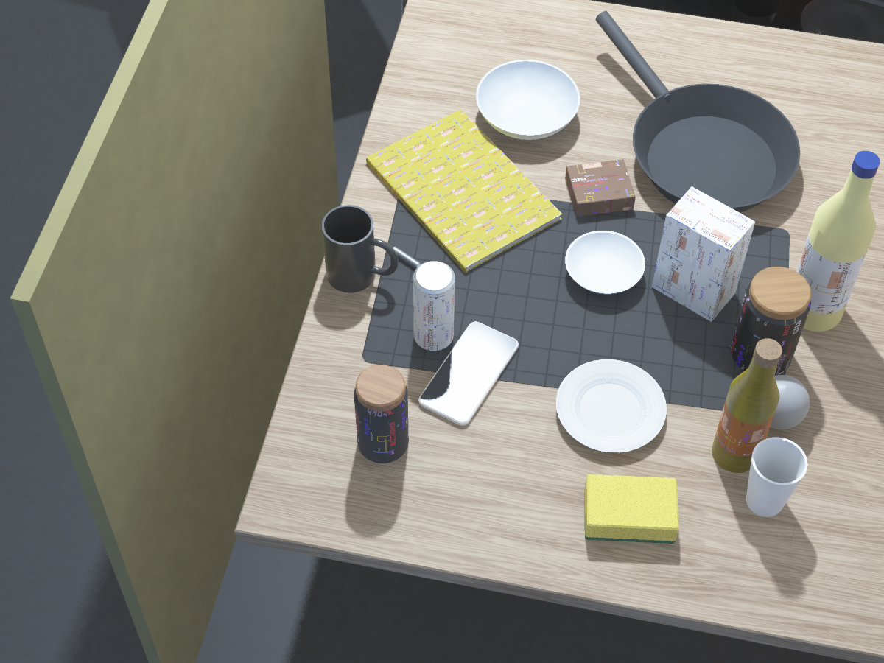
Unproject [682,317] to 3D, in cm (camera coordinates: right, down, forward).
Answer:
(32.5, -1.9, 202.8)

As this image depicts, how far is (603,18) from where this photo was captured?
226.1 cm

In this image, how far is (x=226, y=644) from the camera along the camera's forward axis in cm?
246.1

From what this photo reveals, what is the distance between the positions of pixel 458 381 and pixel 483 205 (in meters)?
0.298

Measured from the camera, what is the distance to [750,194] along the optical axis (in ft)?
7.056

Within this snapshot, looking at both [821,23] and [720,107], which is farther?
[821,23]

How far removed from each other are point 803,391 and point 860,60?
2.234 ft

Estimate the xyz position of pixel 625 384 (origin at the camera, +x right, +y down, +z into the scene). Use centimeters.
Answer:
(23.9, 6.9, 195.7)

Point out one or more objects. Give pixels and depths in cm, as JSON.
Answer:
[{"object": "box", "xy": [600, 188], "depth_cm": 212.2}]

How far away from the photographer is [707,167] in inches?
85.84

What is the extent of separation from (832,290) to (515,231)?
0.440 meters

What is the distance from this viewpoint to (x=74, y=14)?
331.9 cm

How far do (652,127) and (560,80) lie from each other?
6.11 inches

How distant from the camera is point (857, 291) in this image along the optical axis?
6.749 ft

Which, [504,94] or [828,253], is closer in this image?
[828,253]

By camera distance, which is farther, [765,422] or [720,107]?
[720,107]

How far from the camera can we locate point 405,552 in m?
1.822

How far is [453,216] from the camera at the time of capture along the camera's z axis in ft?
6.927
